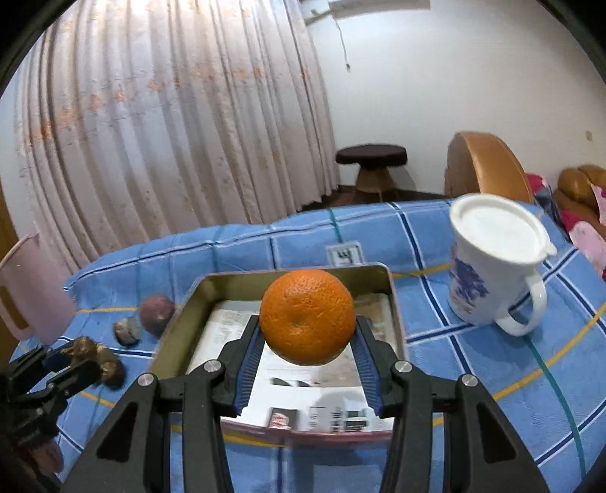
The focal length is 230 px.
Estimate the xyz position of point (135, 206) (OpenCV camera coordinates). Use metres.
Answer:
(-0.818, -0.262, 0.878)

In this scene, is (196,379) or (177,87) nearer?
(196,379)

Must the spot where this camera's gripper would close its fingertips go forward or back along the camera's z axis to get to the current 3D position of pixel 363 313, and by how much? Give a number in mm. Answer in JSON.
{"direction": "forward", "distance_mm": 91}

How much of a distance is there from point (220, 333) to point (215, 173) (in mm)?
1208

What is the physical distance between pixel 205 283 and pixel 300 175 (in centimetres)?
186.1

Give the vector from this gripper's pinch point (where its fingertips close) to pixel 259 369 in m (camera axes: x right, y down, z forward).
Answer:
(-0.042, 0.060, 0.061)

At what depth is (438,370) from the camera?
0.506 ft

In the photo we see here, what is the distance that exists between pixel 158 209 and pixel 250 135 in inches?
31.19

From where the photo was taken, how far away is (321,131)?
1.999 m

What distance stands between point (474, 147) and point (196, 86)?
1.463 metres

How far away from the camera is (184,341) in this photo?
0.204m

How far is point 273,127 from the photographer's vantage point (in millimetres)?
1525

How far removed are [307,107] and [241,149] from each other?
89.3cm

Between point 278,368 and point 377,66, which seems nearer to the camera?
point 278,368

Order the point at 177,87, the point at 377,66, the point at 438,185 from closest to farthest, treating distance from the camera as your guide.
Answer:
the point at 177,87, the point at 377,66, the point at 438,185

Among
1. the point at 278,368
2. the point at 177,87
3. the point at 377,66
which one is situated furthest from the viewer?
the point at 377,66

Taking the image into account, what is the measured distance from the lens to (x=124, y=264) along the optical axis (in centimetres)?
30.9

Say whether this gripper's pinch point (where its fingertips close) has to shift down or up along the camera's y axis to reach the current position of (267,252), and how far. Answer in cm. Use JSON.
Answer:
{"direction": "up", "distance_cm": 4.6}

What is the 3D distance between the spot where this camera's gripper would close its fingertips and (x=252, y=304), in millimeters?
143

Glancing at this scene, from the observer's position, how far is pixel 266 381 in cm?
17.9

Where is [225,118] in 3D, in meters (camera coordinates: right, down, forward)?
(-0.480, -0.862, 1.152)

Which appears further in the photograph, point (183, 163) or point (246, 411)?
point (183, 163)

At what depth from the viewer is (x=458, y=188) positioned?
117.6cm

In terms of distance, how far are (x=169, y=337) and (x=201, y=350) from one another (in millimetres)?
43

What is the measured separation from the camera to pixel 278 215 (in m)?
1.791

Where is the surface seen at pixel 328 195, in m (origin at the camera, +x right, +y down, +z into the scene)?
(0.243, -0.685, 2.340)

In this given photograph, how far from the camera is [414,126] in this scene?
1.755m
